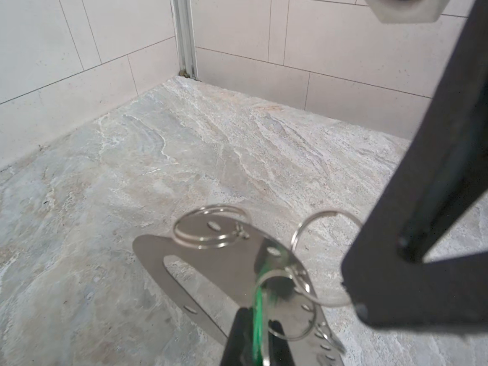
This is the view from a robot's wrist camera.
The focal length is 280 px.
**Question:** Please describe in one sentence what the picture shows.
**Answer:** The picture shows a flat, silver-coloured metal object with cut-outs and several thin metal rings near black gripper parts, above a grey, marble-patterned surface.

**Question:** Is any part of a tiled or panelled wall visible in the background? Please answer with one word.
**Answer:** Yes

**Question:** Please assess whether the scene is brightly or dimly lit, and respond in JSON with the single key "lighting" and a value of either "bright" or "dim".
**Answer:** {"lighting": "bright"}

